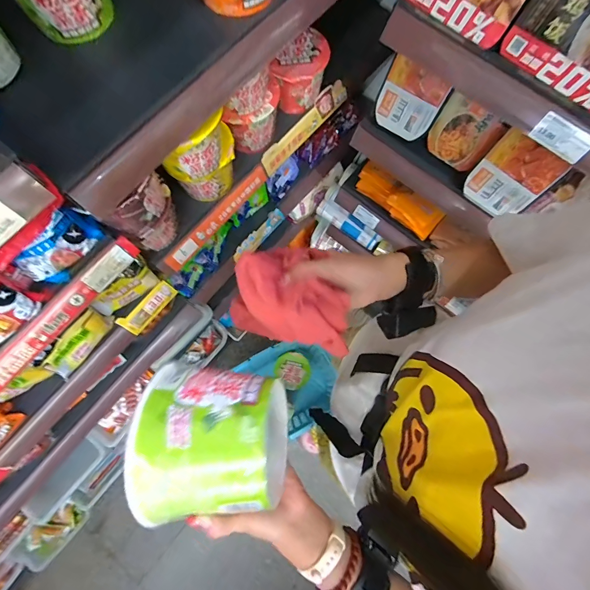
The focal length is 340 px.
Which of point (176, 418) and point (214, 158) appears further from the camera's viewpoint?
point (214, 158)

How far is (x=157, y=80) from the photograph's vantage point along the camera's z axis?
64.9 centimetres

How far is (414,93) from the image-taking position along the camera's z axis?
2.247ft

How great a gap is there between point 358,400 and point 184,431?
0.295 meters

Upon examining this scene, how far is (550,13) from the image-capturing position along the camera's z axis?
0.431 metres

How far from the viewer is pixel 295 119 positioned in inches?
32.17

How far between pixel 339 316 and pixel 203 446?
167 millimetres

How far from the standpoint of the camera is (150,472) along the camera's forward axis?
273 mm

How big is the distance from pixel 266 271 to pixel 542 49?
49.7cm

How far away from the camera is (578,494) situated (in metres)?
0.180

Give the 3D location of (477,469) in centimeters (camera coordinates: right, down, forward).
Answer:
(13.0, 12.4, 23.9)

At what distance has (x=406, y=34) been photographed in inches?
21.13

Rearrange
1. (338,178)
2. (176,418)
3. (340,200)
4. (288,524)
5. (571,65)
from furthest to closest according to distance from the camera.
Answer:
(338,178) → (340,200) → (571,65) → (288,524) → (176,418)

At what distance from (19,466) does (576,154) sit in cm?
128.6

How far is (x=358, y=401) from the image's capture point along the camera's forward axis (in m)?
0.504

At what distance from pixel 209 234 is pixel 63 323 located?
1.094 ft

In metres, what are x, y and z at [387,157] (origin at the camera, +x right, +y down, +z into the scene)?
(0.213, -0.318, 0.777)

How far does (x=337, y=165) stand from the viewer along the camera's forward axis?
1209 millimetres

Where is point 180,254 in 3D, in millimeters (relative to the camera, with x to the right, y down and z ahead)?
(-248, -87, 732)

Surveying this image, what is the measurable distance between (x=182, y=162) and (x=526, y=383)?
55.7 cm

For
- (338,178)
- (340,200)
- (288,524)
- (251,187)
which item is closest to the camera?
(288,524)

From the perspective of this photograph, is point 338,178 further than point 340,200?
Yes

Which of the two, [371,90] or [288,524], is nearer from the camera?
[288,524]
